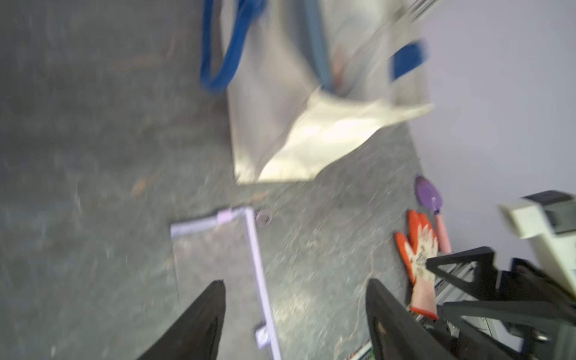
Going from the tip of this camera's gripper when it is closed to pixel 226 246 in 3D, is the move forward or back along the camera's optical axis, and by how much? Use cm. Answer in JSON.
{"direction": "forward", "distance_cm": 21.0}

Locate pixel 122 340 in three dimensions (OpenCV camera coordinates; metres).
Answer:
(-0.192, 0.174, 0.231)

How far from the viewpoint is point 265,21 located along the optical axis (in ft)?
0.495

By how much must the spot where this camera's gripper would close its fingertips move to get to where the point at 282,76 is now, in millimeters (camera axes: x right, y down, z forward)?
(-6, -126, 66)

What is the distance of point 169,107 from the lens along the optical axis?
0.311 meters

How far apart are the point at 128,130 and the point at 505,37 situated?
79.1cm

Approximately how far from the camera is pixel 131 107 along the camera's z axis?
0.942 feet

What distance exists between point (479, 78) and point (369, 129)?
1.695 feet

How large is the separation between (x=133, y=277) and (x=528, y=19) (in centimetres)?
86.0

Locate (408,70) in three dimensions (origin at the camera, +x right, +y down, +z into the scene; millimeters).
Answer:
(135, -114, 231)

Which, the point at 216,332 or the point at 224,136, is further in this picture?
the point at 224,136

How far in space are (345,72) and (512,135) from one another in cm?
48.2

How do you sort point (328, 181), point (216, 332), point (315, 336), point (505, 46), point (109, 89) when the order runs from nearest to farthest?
point (216, 332)
point (109, 89)
point (315, 336)
point (328, 181)
point (505, 46)

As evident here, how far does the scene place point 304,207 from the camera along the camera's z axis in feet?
1.256

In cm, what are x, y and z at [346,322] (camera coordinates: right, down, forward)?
(10.3, 24.9, 37.1)

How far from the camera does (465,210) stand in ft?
1.936

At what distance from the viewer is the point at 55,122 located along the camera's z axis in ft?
0.809

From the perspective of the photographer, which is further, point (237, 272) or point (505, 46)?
point (505, 46)

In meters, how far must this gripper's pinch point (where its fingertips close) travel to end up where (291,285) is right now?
0.269

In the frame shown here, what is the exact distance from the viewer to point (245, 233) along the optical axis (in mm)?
322

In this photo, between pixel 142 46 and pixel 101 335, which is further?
pixel 142 46

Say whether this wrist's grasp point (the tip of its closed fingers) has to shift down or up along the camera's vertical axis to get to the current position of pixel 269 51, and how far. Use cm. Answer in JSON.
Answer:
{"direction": "up", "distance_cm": 14.5}

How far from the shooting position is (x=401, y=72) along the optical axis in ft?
0.776

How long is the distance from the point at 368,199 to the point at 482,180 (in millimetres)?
354

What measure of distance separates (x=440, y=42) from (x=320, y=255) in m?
0.642

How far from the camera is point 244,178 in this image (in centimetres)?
33.7

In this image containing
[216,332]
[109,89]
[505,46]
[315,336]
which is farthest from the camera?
[505,46]
